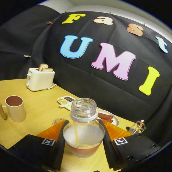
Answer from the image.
Give the range difference of the plate @ (115, 120) relative to the pale wooden counter @ (37, 112). (Unit: cm) A rough figure will do.
Answer:
Something like 14 centimetres.
farther from camera: the toaster @ (40, 79) than point (65, 34)?
Answer:
No
Is it the case that point (62, 138) lies farther from the camera than point (98, 65)?
Answer:
No
Depth to point (85, 112), please. (Unit: cm) A rough figure will do.
Answer:
The depth is 8 centimetres.
What depth would a depth sensor at the camera report for the bottle @ (83, 133) in cm? A rough figure will do.
Answer:
Somewhere near 8 centimetres.
delta depth point (38, 131) vs point (110, 124) in cm? A rough figure will do.
Answer:
Point (38, 131) sits 8 centimetres further back.
Is the gap between the camera and point (71, 65) smaller than 160 centimetres?
Answer:
Yes
